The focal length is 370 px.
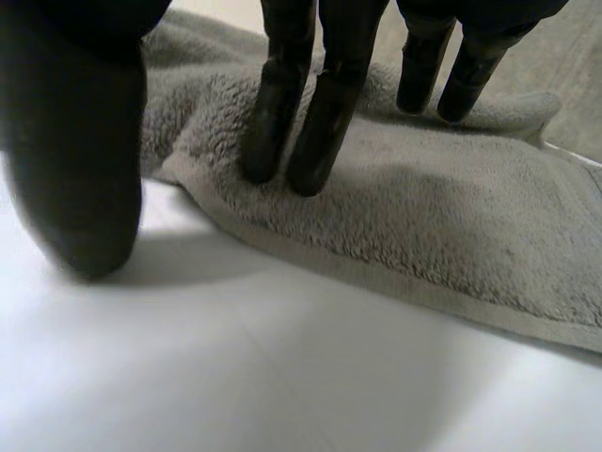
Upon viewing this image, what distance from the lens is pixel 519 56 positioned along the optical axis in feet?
1.669

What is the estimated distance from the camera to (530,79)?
0.504 meters

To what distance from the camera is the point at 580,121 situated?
46.9 centimetres

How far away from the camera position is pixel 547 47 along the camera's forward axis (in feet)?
1.584

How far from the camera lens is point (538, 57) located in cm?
49.3

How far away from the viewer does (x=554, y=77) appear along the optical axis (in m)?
0.483

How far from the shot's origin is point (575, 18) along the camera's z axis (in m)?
0.458

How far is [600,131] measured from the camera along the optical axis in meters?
0.455
